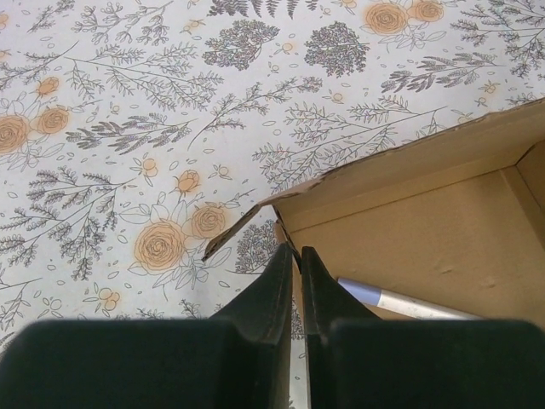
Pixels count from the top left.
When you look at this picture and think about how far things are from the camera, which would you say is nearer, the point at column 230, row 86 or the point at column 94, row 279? The point at column 94, row 279 sits closer.
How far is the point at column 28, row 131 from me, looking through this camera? About 0.341 m from the camera.
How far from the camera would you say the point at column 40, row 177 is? That's 0.323 m.
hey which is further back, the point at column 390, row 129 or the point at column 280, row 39 The point at column 280, row 39 sits farther back.
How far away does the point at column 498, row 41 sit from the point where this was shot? Roughly 0.316 m from the viewpoint.
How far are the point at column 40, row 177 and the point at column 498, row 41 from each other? I get 0.420 m.
